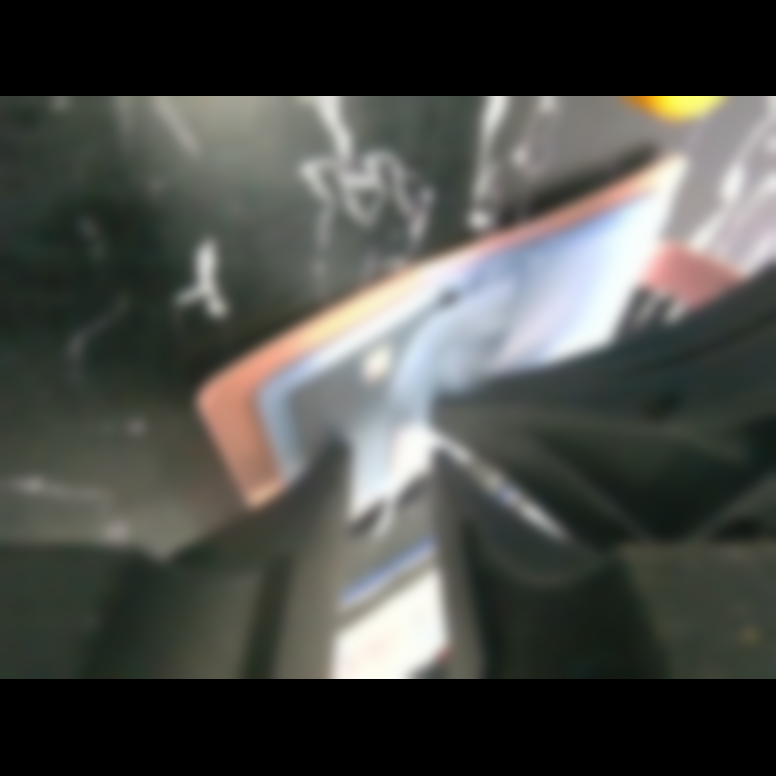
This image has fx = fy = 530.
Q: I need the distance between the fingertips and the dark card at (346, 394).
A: 2.4 cm.
